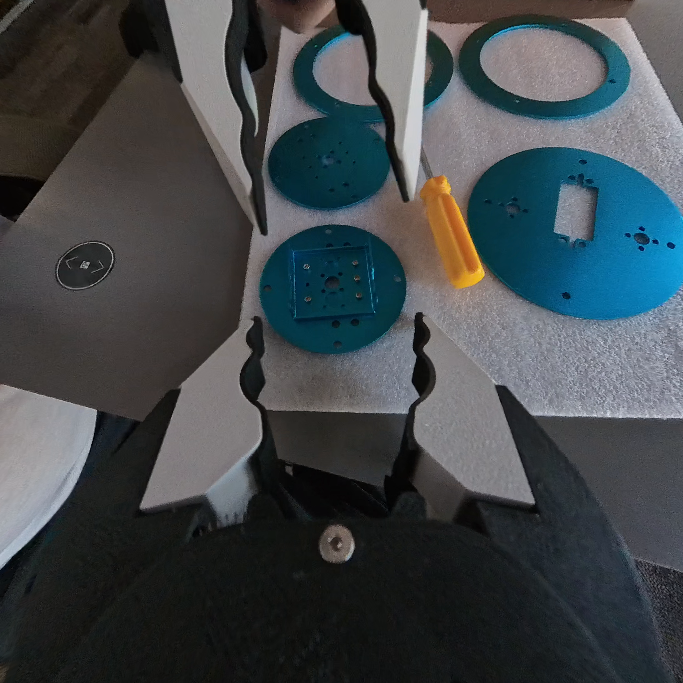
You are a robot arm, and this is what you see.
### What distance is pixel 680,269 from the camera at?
15.6 cm

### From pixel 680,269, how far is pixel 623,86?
15.1 cm

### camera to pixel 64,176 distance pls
20.4 cm

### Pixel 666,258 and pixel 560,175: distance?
7.5 cm

